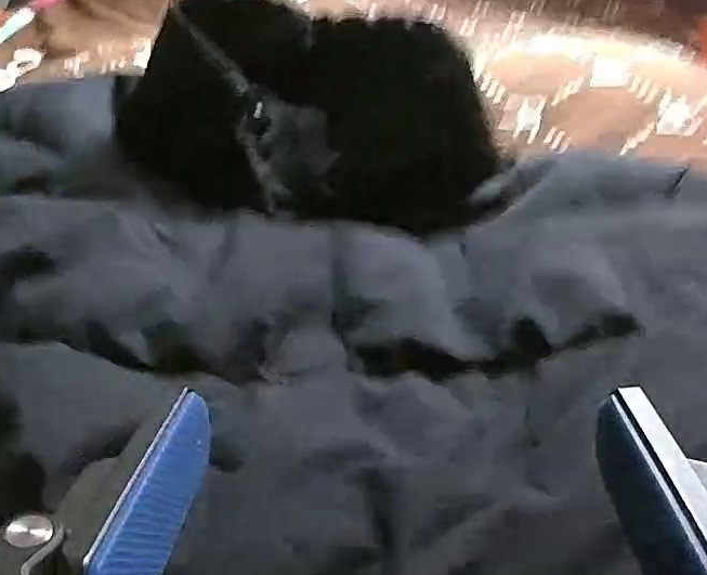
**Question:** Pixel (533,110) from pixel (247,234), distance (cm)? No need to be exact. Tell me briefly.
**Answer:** Close to 24 cm.

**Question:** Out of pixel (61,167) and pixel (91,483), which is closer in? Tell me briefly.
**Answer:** Pixel (91,483), I think.

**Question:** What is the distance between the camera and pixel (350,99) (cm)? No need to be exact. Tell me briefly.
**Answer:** Maybe 39 cm.

